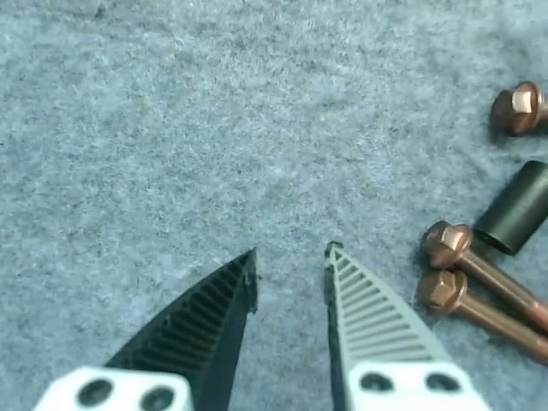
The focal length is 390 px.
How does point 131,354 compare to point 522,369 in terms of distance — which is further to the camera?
point 522,369

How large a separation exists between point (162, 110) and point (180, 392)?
0.402 feet

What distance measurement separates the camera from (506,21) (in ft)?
0.51

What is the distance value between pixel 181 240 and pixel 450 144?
0.12 metres

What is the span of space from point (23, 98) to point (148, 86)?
0.06 meters

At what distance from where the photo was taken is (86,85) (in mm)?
166

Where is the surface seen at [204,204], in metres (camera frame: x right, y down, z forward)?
(-0.030, 0.000, 0.163)

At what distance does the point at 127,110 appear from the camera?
165 mm

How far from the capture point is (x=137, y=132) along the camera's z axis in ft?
0.54

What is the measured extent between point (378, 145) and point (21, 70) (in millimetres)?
157

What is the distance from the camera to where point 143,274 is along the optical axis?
16.5 cm

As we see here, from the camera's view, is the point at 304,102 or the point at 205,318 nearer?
the point at 205,318

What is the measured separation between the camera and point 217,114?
0.533ft

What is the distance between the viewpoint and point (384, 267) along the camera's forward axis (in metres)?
0.16

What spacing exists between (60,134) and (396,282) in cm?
15.6

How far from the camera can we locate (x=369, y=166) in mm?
159

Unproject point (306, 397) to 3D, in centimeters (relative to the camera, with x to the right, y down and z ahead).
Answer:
(1.3, 8.1, 16.2)

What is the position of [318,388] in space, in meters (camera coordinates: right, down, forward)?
(0.018, 0.077, 0.162)

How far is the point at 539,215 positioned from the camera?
0.466 feet

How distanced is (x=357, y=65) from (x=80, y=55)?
0.12 m
